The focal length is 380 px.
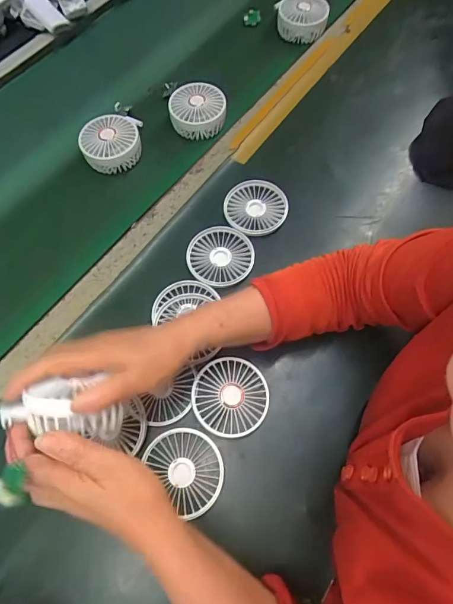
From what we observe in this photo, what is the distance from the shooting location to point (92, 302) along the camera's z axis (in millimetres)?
487

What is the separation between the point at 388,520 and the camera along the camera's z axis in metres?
0.262

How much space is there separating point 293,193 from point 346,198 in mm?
82

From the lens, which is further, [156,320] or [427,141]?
[427,141]

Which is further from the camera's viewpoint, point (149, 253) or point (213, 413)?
point (149, 253)

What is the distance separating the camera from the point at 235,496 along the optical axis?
0.405 meters

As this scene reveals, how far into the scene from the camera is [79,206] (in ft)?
2.086

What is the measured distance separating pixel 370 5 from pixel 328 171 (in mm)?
438

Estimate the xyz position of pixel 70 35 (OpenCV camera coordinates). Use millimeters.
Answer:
(-279, -477, 683)

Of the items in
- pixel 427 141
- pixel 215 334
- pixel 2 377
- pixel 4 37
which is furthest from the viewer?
pixel 4 37

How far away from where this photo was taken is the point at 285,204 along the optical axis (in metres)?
0.540

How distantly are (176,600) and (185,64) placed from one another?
2.751 ft

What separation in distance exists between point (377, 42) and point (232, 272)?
0.568m

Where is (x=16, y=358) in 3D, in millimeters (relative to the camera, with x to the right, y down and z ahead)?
(-252, 67, 458)

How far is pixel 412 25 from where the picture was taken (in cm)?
72.1

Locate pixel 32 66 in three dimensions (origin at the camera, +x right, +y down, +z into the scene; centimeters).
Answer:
(-33.7, -40.9, 66.1)

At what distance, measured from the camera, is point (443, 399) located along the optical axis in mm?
269

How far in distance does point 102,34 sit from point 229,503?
92.1cm

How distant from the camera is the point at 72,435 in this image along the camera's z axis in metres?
0.288

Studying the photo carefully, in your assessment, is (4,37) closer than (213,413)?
No

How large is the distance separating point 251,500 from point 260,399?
0.345 feet

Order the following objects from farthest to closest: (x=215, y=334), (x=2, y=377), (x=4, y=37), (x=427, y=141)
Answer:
(x=4, y=37) → (x=427, y=141) → (x=2, y=377) → (x=215, y=334)

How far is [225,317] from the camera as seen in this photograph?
372mm
